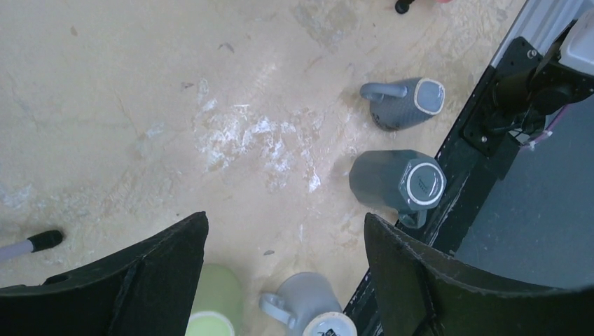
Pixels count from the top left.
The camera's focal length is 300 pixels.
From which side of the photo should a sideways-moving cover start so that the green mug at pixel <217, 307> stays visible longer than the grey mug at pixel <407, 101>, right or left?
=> right
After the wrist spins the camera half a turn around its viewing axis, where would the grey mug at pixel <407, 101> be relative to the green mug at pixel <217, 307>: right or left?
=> left
